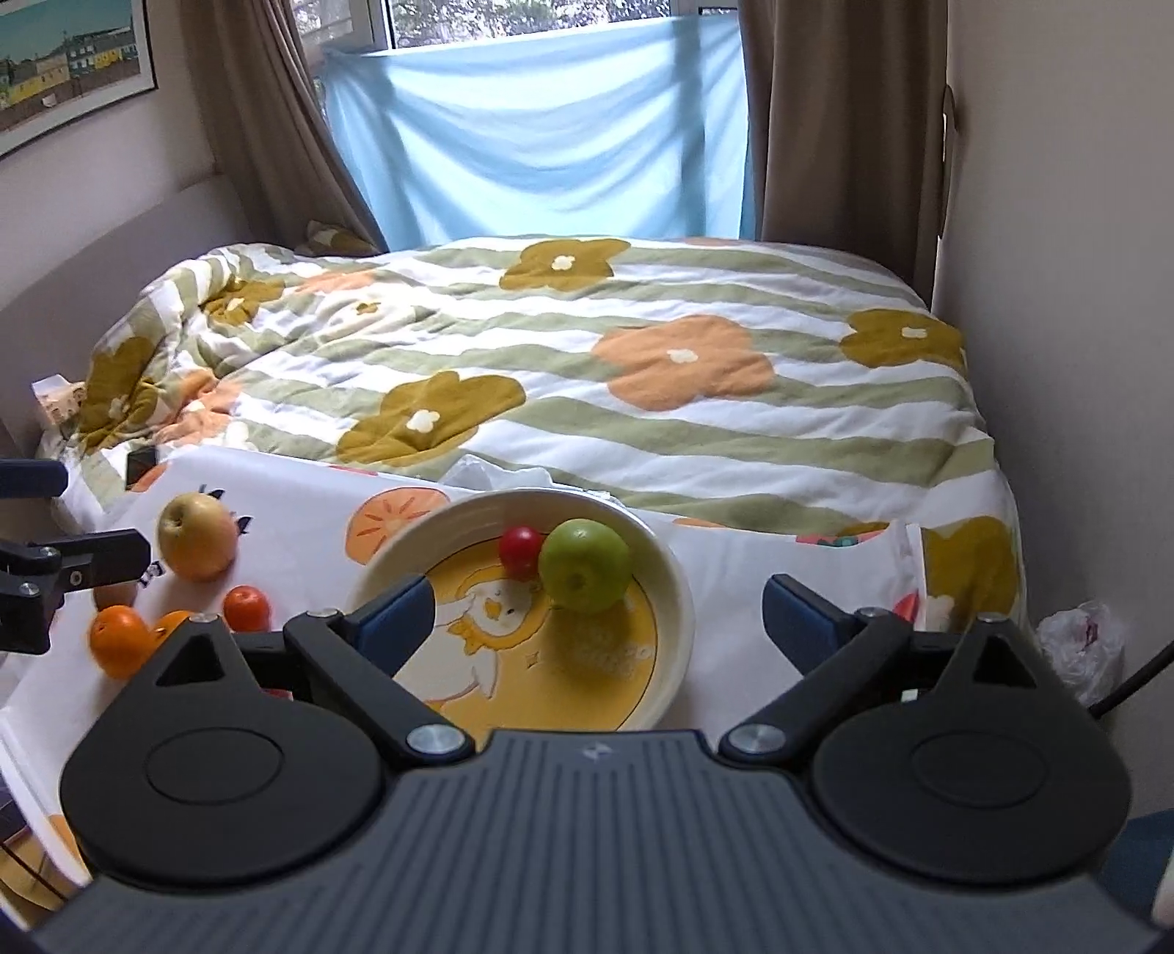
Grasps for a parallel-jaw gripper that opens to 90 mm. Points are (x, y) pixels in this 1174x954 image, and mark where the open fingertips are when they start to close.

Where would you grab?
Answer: [[161, 569], [227, 499]]

